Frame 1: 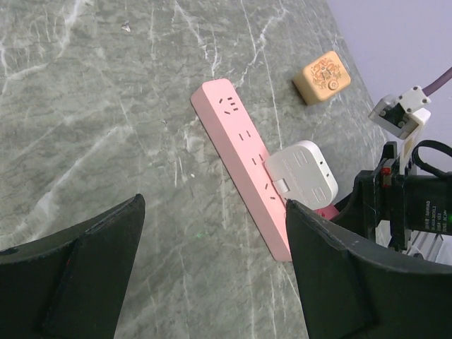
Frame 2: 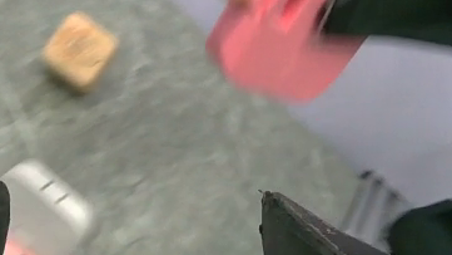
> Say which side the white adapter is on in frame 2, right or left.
left
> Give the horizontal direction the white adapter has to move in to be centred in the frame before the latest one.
left
